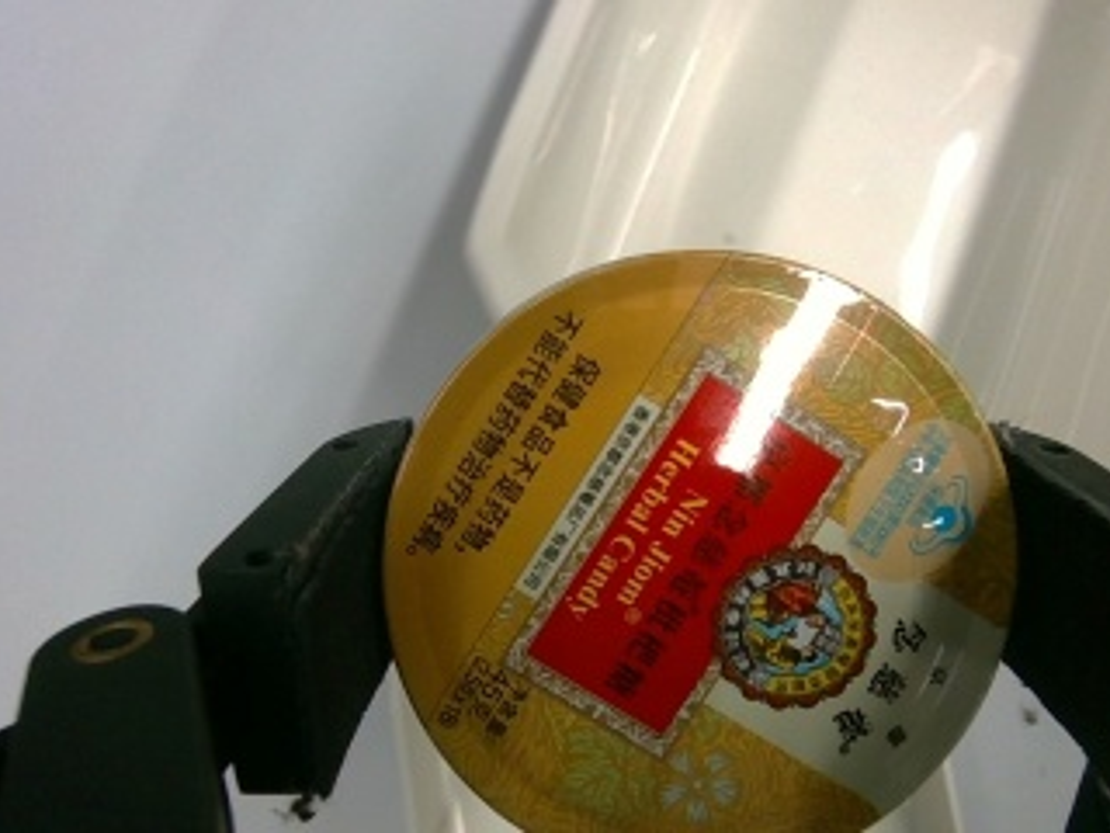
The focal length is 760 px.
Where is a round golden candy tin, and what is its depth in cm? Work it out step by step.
Location: (698, 532)
Endpoints: (386, 541), (1011, 541)
Span in pixels = 1011 − 386 = 625 px
True span ≈ 6.8 cm
Depth = focal length × true span / span in pixels = 760 × 6.8 / 625 = 8.3 cm
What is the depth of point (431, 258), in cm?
28.3
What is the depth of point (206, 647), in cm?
6.7
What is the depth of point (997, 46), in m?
0.293
